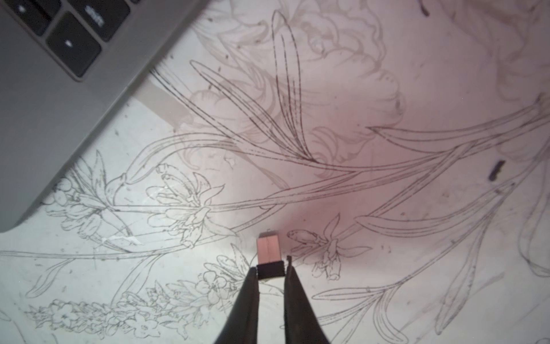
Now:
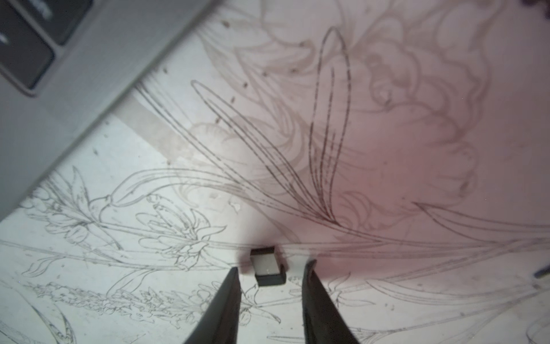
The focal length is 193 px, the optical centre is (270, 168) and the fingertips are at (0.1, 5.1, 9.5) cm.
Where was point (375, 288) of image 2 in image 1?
[366, 228]
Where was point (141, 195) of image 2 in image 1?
[151, 168]
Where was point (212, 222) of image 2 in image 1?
[212, 183]
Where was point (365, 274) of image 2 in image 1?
[352, 212]
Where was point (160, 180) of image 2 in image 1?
[167, 149]
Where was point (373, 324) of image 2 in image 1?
[379, 277]
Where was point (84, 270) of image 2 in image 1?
[91, 273]
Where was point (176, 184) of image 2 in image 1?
[180, 149]
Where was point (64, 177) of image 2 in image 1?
[87, 162]
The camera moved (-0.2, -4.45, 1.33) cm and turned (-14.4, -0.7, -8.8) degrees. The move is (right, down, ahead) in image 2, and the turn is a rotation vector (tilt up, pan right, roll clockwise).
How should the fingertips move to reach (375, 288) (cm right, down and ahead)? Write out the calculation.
In image 1: (366, 228)
Lens distortion: small
With the camera's turn undone = (366, 228) rotated by (14.4, 0.7, 8.8) degrees = (358, 191)
Shift in y = 191 − 288 = -97 px
Pixels from centre = 191 − 168 = 23 px
Depth = (focal length × move down − pixels from centre × move ahead) / shift = (193 × (-4.45) − 23 × 1.33) / (-97) = (-858.85 − 30.59) / (-97) = -889.44 / (-97) = 9.2 cm
Right of the camera ≈ 5.0 cm
Down from the camera ≈ 5.3 cm
From the fingertips = (right, down, depth) − fingertips = (5.0, 5.3, 9.2) − (0.1, 5.1, 9.5) = (4.9, 0.2, -0.3) cm
Would closing now pinch that exact spot? maybe
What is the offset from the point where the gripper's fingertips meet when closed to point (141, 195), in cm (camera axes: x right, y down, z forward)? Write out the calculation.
In image 1: (151, 168)
Lens distortion: small
With the camera's turn undone = (151, 168) rotated by (14.4, 0.7, 8.8) degrees = (154, 100)
Shift in y = 100 − 195 = -95 px
Pixels from centre = 100 − 168 = -68 px
Depth = (focal length × move down − pixels from centre × move ahead) / shift = (193 × (-4.45) − (-68) × 1.33) / (-95) = (-858.85 − (-90.44)) / (-95) = -768.41 / (-95) = 8.1 cm
Right of the camera = (x − centre x) × depth / focal length = (141 − 270) × 8.1 / 193 = -5.4 cm
Down from the camera = (y − centre y) × depth / focal length = (195 − 168) × 8.1 / 193 = 1.1 cm
From the fingertips = (right, down, depth) − fingertips = (-5.4, 1.1, 8.1) − (0.1, 5.1, 9.5) = (-5.5, -4.0, -1.4) cm
Would closing now pinch that exact spot? no
